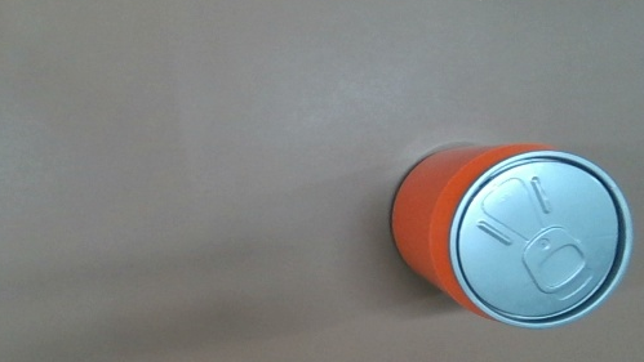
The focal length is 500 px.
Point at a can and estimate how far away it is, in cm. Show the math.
Position in the image: (518, 228)
Edge pixels: (484, 314), (539, 144)
Span in pixels = sqrt((539 - 484)**2 + (314 - 144)**2) = 179 px
True span ~ 16.3 cm
Distance = focal length * true span / span in pixels = 500 * 16.3 / 179 = 45.5 cm
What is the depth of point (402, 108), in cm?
63.7
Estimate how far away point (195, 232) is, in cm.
67.0
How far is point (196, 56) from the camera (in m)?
0.637
